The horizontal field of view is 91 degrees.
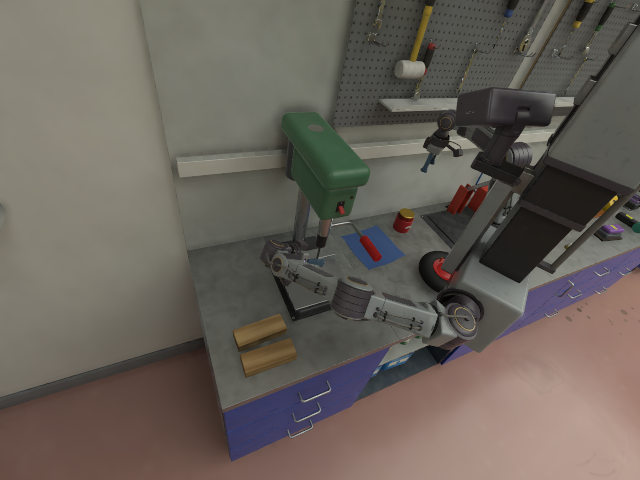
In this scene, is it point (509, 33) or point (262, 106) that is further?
point (509, 33)

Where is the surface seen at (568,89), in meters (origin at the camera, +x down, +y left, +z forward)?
(-0.779, -1.287, 1.635)

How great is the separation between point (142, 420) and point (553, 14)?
8.912 ft

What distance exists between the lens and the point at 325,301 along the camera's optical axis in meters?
1.230

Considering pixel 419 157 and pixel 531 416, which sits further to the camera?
pixel 531 416

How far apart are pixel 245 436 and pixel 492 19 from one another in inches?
75.04

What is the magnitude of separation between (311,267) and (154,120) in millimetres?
691

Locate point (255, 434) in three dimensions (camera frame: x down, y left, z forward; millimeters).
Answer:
(834, 276, 1353)

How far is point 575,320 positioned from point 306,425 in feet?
8.109

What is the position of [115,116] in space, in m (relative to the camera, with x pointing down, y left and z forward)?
(-0.366, 0.606, 0.936)

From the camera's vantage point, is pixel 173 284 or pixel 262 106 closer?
pixel 262 106

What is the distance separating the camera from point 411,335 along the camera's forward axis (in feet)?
4.127

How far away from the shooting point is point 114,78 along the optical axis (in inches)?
34.33

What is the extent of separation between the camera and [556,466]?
1834 mm

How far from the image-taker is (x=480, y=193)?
188.0 cm

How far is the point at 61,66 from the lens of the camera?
809mm

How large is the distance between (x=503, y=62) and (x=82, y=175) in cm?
167.9

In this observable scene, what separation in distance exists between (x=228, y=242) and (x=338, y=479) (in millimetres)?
1337

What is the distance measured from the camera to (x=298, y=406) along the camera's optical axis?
133.1 cm

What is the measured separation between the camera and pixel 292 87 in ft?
3.512

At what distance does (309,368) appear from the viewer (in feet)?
3.593

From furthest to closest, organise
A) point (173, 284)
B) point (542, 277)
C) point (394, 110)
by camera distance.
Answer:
point (542, 277) → point (173, 284) → point (394, 110)

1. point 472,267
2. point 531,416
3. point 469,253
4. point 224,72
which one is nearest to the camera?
point 472,267
